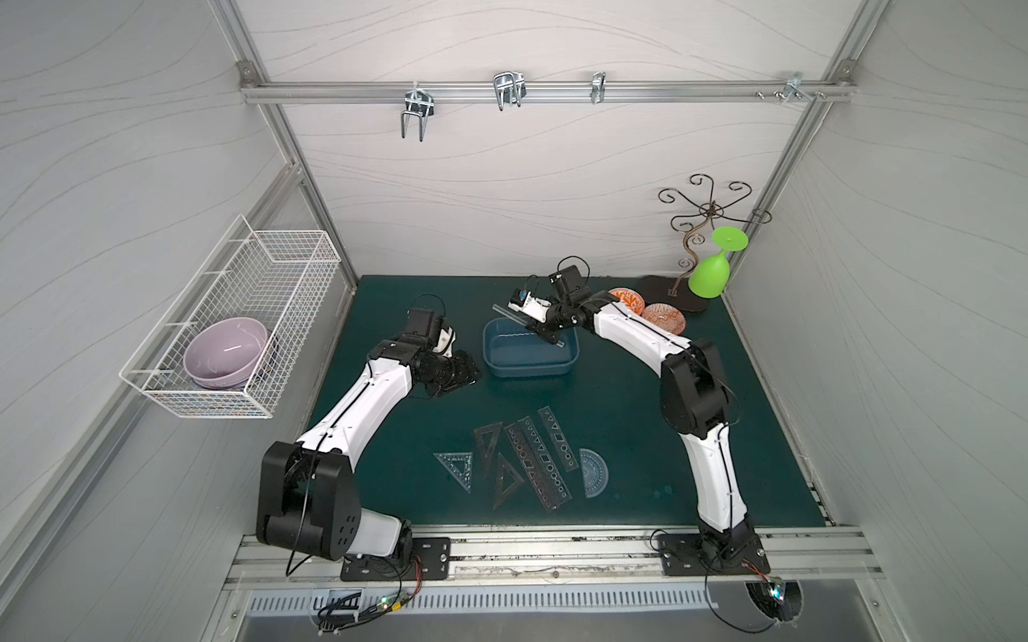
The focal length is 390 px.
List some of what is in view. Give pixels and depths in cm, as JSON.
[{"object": "clear protractor", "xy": [595, 474], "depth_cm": 85.9}, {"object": "green plastic goblet", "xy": [709, 279], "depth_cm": 91.9}, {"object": "stencil ruler large dark", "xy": [528, 444], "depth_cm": 89.8}, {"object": "metal hook small", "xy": [597, 96], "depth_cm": 79.2}, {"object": "brown metal cup stand", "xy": [678, 293], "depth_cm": 117.1}, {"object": "metal hook", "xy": [420, 104], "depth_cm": 79.4}]
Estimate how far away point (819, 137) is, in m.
0.887
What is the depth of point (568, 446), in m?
0.896
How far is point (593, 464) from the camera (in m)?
0.871
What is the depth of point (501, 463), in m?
0.874
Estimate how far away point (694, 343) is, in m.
0.600
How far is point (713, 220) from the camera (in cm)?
92.4
